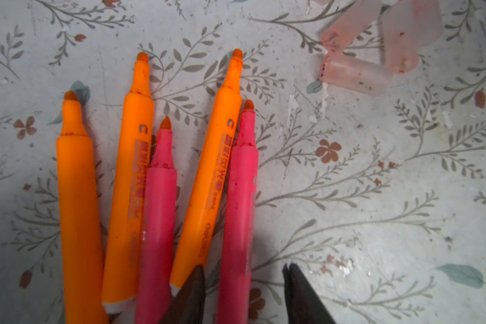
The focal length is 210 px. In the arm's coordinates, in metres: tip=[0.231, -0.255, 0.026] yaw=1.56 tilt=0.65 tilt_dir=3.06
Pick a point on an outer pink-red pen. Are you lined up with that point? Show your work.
Outer pink-red pen: at (238, 213)
Going straight down, the gripper lands at: (244, 274)
Error right in the picture ~ -0.002 m
Error up in the picture ~ 0.026 m
Picture right, in the arm's axes = (cos(yaw), sin(yaw)) = (cos(1.56), sin(1.56)) = (0.011, 1.000)
Picture up, in the arm's axes = (-sin(yaw), cos(yaw)) = (-1.000, 0.011)
Move = error right * picture right + error up * picture up = -0.002 * (0.011, 1.000) + 0.026 * (-1.000, 0.011) = (-0.026, -0.002) m
Goal = tip + move = (0.231, -0.255) + (-0.026, -0.002) = (0.205, -0.257) m
Length of the move = sqrt((-0.026)**2 + (-0.002)**2) = 0.026 m
Lined up (within 0.02 m)? 0.026 >= 0.02, so no
